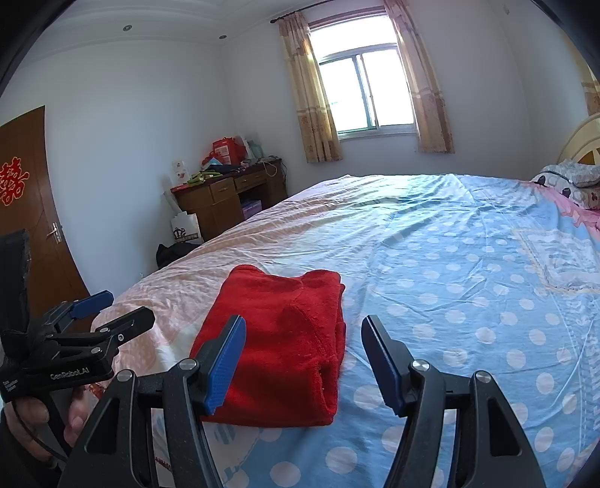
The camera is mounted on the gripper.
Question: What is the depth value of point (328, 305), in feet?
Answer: From the lens, point (328, 305) is about 0.9 feet away.

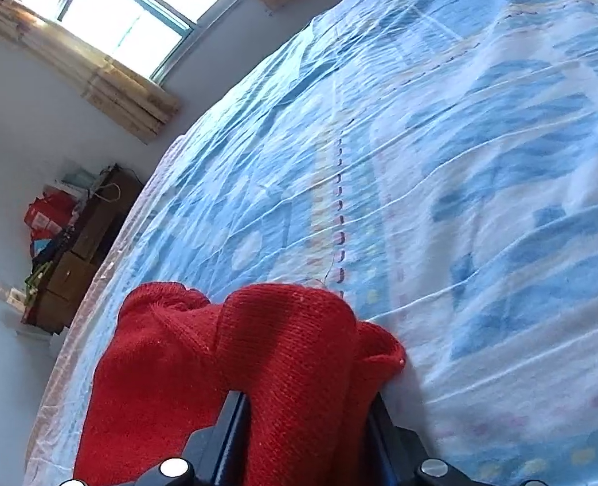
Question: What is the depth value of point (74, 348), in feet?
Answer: From the lens, point (74, 348) is about 1.9 feet away.

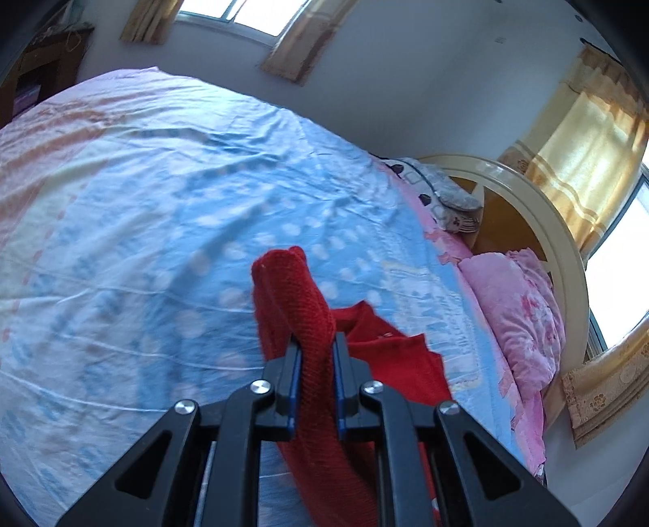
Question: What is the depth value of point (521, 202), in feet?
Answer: From the lens, point (521, 202) is about 3.0 feet away.

